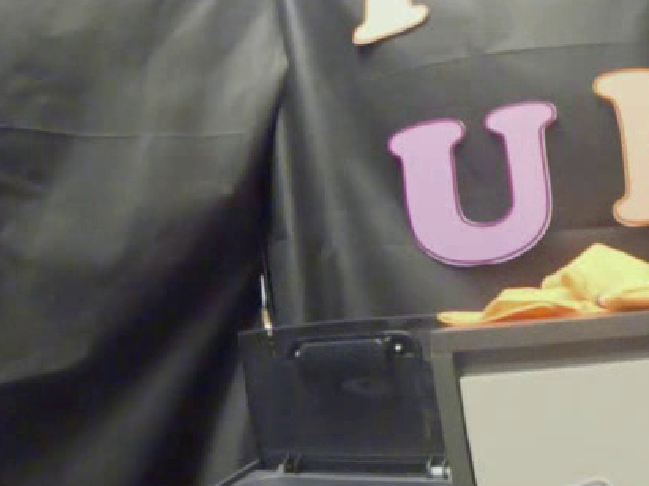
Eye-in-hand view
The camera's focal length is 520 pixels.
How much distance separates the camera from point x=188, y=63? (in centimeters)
Roughly 88.3 centimeters.

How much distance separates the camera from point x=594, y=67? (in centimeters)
Roughly 79.6 centimeters.

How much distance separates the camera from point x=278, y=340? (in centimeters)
Roughly 81.3 centimeters.

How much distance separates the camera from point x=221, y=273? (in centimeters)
Roughly 90.4 centimeters.

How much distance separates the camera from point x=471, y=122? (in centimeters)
Roughly 89.7 centimeters.

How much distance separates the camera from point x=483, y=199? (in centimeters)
Roughly 87.3 centimeters.

